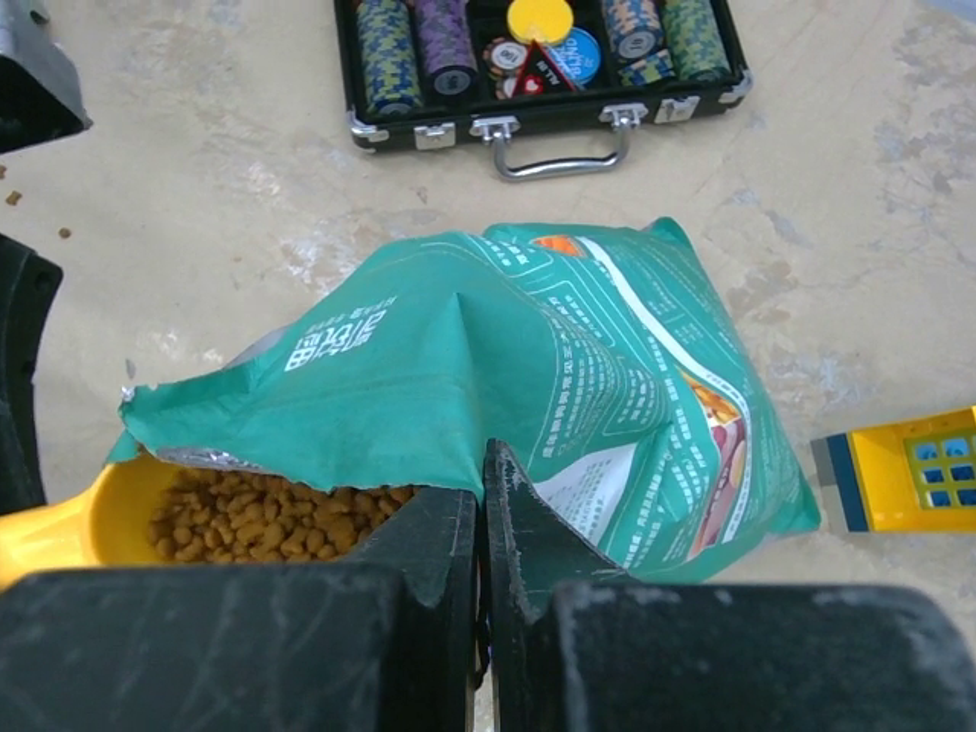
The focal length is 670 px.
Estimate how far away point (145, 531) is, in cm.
19.3
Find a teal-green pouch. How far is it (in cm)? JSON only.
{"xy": [536, 334], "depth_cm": 15.2}
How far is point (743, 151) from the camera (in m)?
0.517
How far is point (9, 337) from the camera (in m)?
0.216
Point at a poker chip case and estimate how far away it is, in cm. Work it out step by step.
Pixel: (433, 99)
Endpoints: (345, 90), (748, 90)
Span in the image = 748 - 345 = 403 px
Real span ≈ 29.6 cm
Depth = focal length · real span / span in the image = 670 · 29.6 / 403 = 49.2 cm
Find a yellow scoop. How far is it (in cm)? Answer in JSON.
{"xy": [83, 532], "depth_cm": 18.1}
